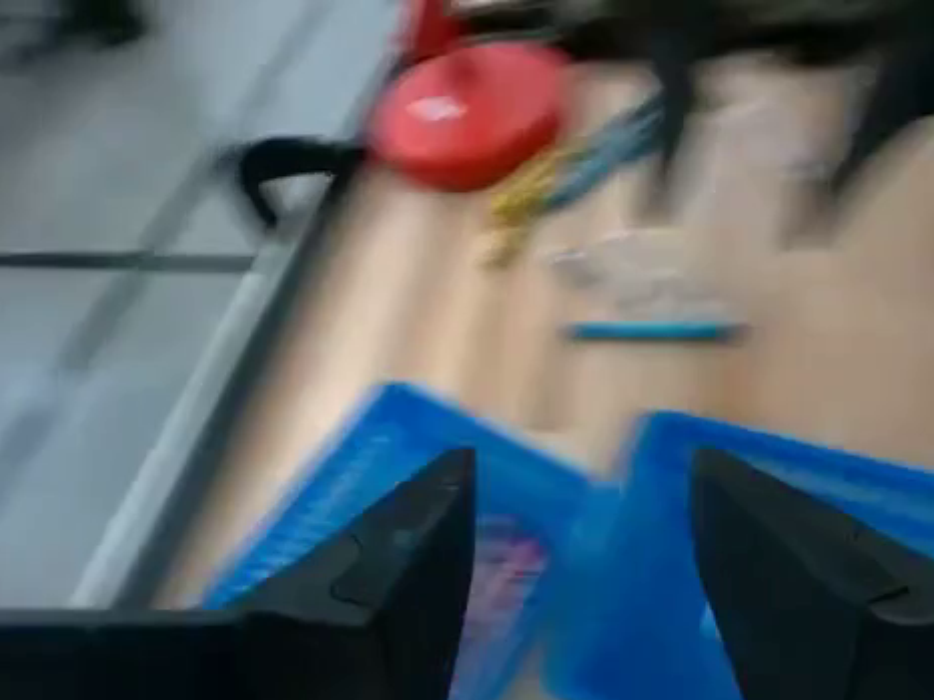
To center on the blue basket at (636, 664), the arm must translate right.
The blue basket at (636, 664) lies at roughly 10.2 inches from the camera.
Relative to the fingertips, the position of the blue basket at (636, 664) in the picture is lower.
